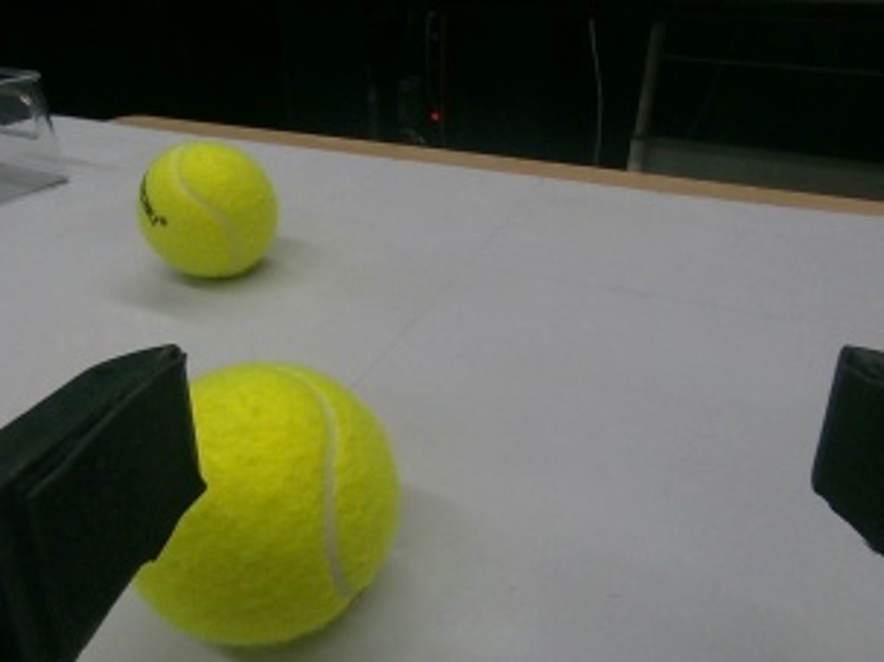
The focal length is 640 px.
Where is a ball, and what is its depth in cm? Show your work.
Position in the image: (272, 555)
Edge pixels: (239, 647), (317, 372)
Apparent size = sqrt((317 - 239)^2 + (647 - 372)^2) = 286 px
True size: about 6.3 cm
Depth = focal length * true size / apparent size = 640 * 6.3 / 286 = 14.1 cm
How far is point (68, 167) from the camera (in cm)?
48.2
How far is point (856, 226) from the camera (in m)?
0.38
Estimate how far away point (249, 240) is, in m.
0.30
